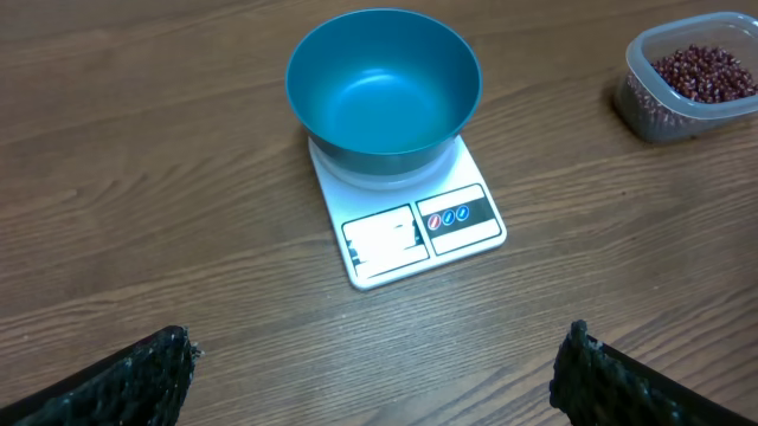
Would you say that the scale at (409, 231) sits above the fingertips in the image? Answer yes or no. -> Yes.
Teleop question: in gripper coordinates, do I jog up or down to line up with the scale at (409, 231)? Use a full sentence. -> For pointing at the scale at (409, 231), the required vertical shift in the gripper's frame is down.
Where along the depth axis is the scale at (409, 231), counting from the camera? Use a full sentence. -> The estimated depth of the scale at (409, 231) from the camera is 0.354 meters.
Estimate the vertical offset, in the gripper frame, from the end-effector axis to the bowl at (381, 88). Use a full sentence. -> In the eye-in-hand camera, the up/down gap between the gripper's aim and the bowl at (381, 88) is 0.014 meters up.
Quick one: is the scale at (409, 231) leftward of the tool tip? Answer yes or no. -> No.
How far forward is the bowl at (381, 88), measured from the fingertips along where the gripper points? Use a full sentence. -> The along-axis distance from the fingertips to the bowl at (381, 88) works out to 0.344 meters.
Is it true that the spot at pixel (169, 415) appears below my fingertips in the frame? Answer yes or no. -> Yes.
